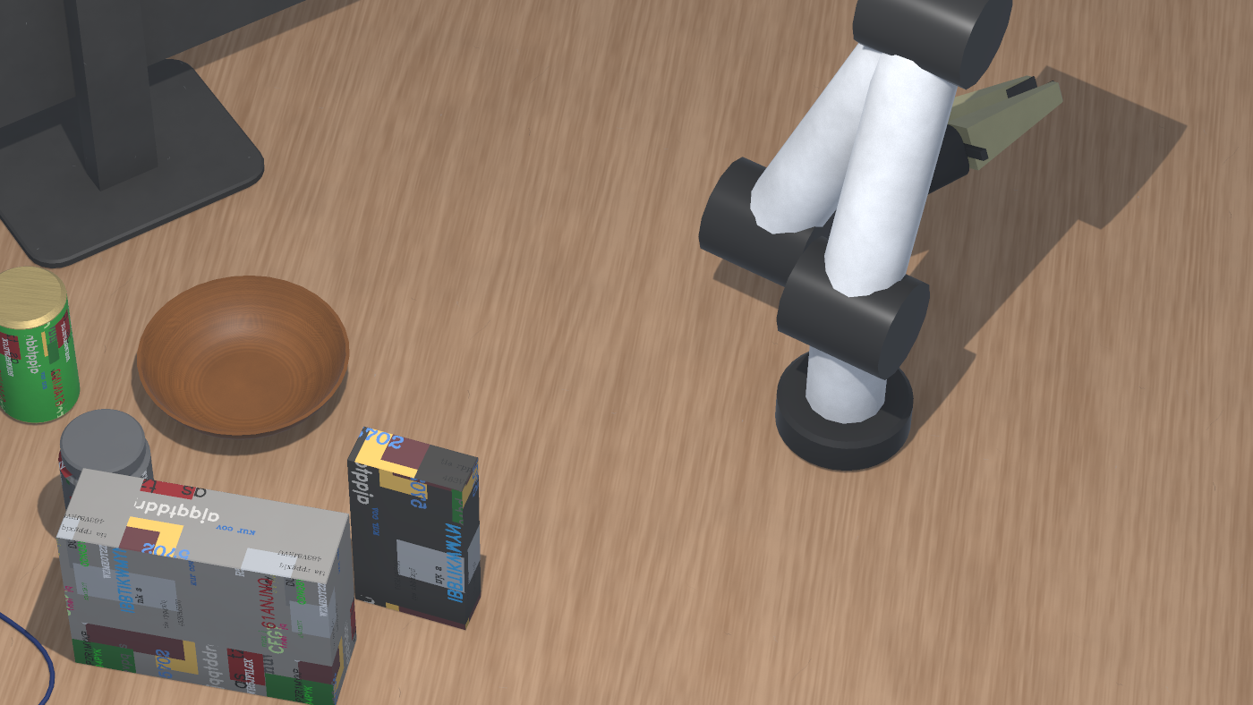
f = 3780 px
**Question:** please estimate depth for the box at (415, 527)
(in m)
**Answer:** 2.82 m or so.

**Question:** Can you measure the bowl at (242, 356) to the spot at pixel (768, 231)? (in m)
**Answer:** That's roughly 0.44 m.

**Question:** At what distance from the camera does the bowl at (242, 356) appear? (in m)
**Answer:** It's about 3.07 m away.

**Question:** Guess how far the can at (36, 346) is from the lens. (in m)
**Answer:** Approximately 2.95 m.

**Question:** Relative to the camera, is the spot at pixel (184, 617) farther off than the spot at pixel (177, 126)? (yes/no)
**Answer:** No

